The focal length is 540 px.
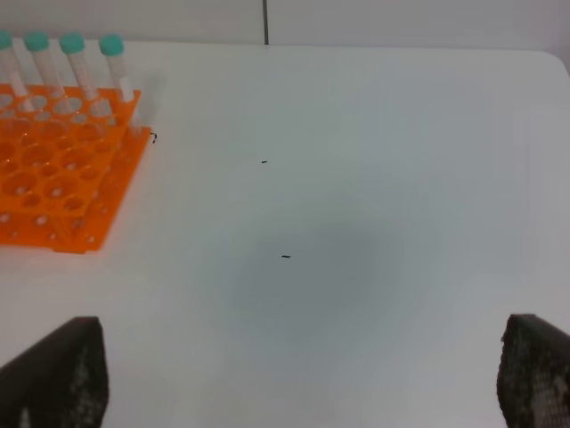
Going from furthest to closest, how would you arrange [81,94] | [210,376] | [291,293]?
[81,94] > [291,293] > [210,376]

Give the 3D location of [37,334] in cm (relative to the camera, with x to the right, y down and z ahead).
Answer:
(-19.0, 9.2, 41.8)

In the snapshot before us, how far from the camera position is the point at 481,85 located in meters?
0.635

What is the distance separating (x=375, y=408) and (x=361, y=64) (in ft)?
1.386

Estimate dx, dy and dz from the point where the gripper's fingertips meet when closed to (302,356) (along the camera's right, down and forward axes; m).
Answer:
(0.009, 0.076, 0.288)

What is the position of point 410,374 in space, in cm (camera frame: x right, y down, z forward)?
(9.0, 11.7, 40.0)

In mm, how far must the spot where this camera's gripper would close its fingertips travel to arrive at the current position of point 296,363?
295

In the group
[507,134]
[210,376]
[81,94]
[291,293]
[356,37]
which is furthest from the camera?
[356,37]

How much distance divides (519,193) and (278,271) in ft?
0.811

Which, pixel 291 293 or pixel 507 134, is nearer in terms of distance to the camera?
pixel 291 293

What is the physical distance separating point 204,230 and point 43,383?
397 mm

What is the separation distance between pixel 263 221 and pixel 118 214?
13.2 cm

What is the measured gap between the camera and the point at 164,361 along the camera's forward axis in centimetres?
40.4

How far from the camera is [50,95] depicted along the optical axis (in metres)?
0.506

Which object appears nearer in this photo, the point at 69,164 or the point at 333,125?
the point at 69,164

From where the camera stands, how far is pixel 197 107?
602 mm

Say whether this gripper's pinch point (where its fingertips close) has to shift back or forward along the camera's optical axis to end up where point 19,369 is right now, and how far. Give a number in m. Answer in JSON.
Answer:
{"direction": "back", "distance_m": 0.027}

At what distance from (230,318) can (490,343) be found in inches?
7.90

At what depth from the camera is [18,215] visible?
1.514ft

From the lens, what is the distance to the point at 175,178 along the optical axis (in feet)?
1.735

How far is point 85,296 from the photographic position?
1.445ft

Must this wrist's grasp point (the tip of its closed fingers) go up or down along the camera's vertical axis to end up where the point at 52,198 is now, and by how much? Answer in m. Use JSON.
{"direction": "up", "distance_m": 0.043}

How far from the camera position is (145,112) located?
59.5 cm

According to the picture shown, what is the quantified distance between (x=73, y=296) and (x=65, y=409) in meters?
0.365

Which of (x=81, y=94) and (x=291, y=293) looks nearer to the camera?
(x=291, y=293)

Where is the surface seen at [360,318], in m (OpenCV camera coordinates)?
(0.058, 0.082, 0.430)

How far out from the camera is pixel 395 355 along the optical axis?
1.344ft
